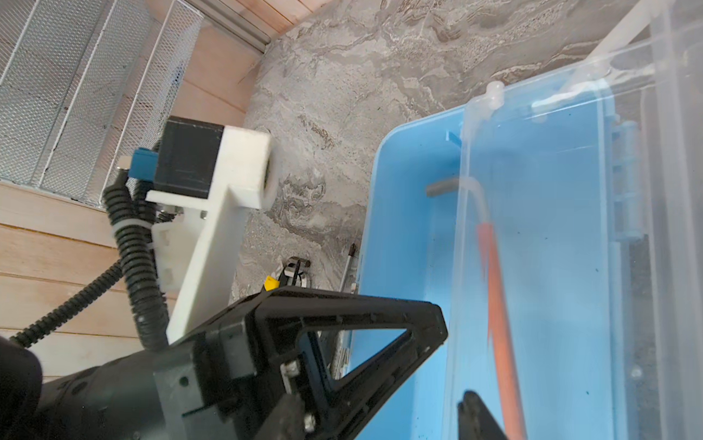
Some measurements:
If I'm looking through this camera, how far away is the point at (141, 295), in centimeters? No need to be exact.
15
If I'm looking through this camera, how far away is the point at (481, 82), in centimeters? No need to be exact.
31
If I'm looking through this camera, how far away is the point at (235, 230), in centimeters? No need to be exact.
16
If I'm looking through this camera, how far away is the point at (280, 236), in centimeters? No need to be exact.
50
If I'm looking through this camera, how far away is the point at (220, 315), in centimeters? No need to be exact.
15
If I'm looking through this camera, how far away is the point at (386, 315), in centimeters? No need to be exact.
16
